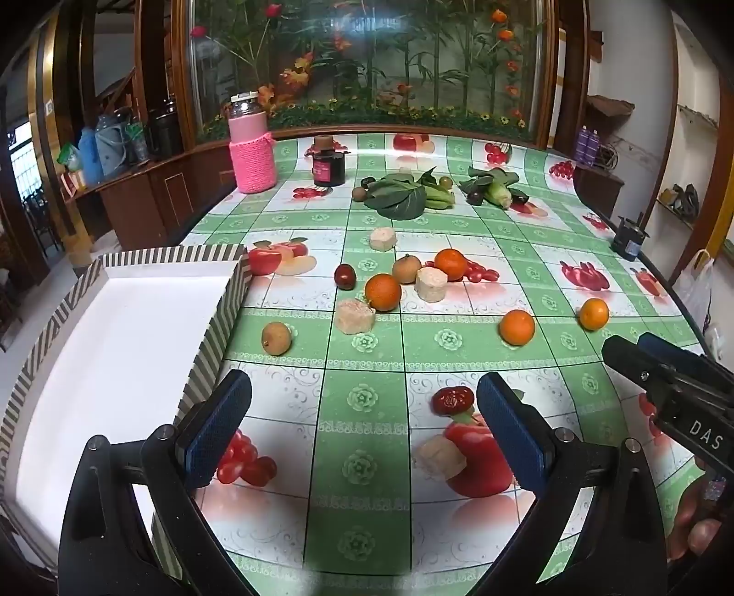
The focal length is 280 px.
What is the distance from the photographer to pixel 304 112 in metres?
1.090

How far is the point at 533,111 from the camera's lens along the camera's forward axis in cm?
105.0

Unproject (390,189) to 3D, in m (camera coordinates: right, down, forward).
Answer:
(0.040, -0.167, 0.402)

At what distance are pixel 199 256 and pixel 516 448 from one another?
12.07 inches

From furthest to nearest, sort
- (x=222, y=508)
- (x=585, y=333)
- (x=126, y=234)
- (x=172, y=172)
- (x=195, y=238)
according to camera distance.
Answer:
(x=126, y=234)
(x=172, y=172)
(x=195, y=238)
(x=585, y=333)
(x=222, y=508)

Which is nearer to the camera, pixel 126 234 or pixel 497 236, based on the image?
pixel 497 236

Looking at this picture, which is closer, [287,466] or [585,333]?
[287,466]

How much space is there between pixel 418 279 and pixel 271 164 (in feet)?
1.215

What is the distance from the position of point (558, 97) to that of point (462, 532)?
190.6cm

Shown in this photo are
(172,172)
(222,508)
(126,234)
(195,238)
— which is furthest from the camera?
(126,234)

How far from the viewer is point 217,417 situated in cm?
7.9

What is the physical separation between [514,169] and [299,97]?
1035mm

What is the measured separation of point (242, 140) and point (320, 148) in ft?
0.452

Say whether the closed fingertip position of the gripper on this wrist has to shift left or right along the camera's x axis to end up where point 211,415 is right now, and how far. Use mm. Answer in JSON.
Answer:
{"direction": "left", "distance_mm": 49}

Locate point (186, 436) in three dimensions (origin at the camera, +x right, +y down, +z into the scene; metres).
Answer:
(-0.053, 0.041, 0.065)

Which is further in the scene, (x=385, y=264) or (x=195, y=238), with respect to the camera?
(x=195, y=238)

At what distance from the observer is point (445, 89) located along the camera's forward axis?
3.448 feet

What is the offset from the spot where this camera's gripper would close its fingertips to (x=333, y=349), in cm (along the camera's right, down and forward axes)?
(-2.3, 0.4, 8.7)

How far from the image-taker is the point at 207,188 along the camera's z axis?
1.224m

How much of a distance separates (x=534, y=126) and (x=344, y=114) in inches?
39.24

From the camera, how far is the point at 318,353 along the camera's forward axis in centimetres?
21.4

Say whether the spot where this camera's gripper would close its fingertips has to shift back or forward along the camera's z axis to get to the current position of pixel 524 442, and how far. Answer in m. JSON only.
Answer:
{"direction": "back", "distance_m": 0.062}

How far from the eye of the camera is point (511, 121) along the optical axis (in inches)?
43.15

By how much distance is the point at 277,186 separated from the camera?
1.590 ft

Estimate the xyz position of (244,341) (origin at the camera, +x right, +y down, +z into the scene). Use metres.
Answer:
(-0.100, 0.035, 0.221)

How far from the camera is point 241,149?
0.400m

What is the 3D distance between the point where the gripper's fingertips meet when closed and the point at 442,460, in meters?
0.067
